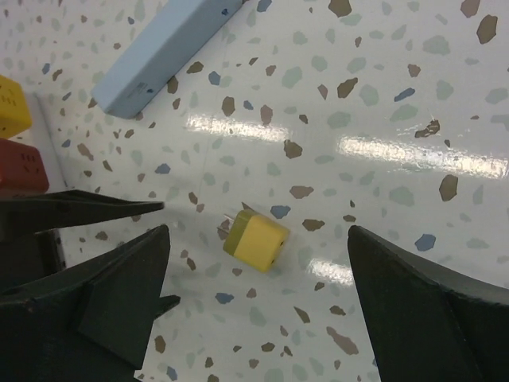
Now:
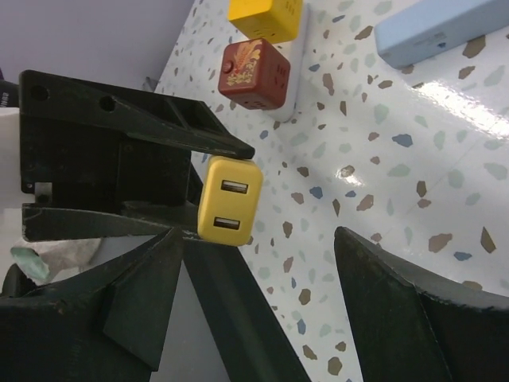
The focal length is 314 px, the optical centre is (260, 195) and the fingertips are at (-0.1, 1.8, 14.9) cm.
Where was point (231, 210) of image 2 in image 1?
out of view
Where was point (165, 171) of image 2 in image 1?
out of view
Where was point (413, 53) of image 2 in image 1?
[133, 103]
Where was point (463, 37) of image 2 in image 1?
[160, 80]
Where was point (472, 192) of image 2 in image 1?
[223, 182]
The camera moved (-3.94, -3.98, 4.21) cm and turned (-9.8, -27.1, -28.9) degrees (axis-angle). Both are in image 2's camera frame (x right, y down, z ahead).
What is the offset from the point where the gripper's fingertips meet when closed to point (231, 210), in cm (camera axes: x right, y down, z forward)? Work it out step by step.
In image 1: out of view, so can't triangulate
Estimated depth ≈ 14.6 cm
Right of the camera = (x - centre x) * depth / focal length = (231 - 260) * 14.6 / 314 = -1.3 cm
Down from the camera = (y - centre y) * depth / focal length = (210 - 195) * 14.6 / 314 = 0.7 cm
From the fingertips = (right, down, depth) - fingertips = (-1.3, 0.7, 14.6) - (-0.1, 1.8, 14.9) = (-1.2, -1.1, -0.3) cm
If I closed now, would that point be between the fingertips? maybe
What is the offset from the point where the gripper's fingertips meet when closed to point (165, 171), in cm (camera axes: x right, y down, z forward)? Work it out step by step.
In image 1: out of view, so can't triangulate
Estimated depth ≈ 21.7 cm
Right of the camera = (x - centre x) * depth / focal length = (165 - 260) * 21.7 / 314 = -6.6 cm
Down from the camera = (y - centre y) * depth / focal length = (171 - 195) * 21.7 / 314 = -1.7 cm
From the fingertips = (right, down, depth) - fingertips = (-6.6, -1.7, 21.7) - (-0.1, 1.8, 14.9) = (-6.5, -3.5, 6.8) cm
If I closed now, would that point be between the fingertips? no
